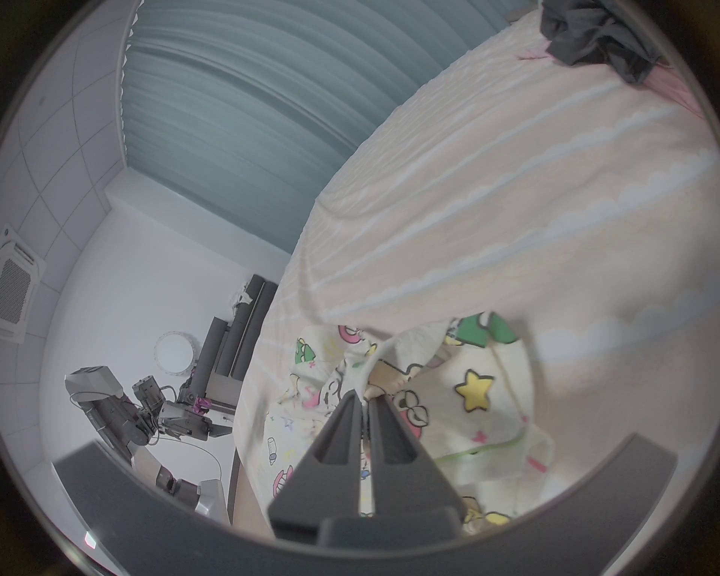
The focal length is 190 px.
Now find how far the point at (407,194) is from the point at (224,170).
(1) 415.7 centimetres
(2) 199.5 centimetres
2
depth of the point at (251,435)
(1) 37.9 centimetres
(2) 20.0 centimetres
1
Who's closer to the camera, the point at (355,207) or the point at (286,311)?
(1) the point at (355,207)
(2) the point at (286,311)
1
Camera-wise, the point at (407,194) or the point at (224,170), which is closer?
(1) the point at (224,170)
(2) the point at (407,194)
2
